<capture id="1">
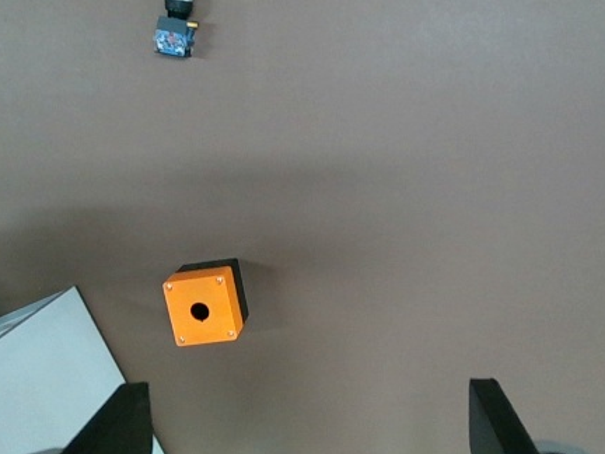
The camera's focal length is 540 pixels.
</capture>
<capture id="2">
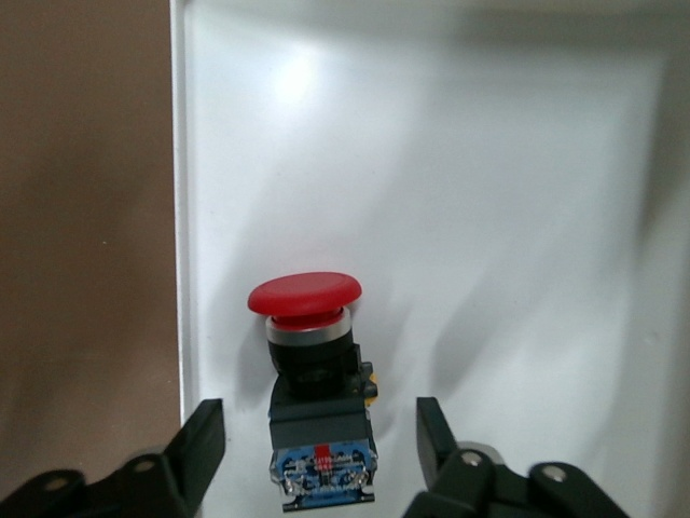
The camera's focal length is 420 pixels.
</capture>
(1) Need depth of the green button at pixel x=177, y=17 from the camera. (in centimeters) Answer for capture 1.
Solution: 59.2
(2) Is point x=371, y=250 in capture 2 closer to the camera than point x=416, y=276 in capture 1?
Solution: Yes.
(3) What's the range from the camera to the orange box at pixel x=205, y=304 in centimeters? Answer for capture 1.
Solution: 62.6
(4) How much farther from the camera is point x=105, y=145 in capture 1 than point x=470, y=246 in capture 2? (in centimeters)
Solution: 41.9
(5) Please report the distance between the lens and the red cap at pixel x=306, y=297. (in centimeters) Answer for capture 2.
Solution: 20.5
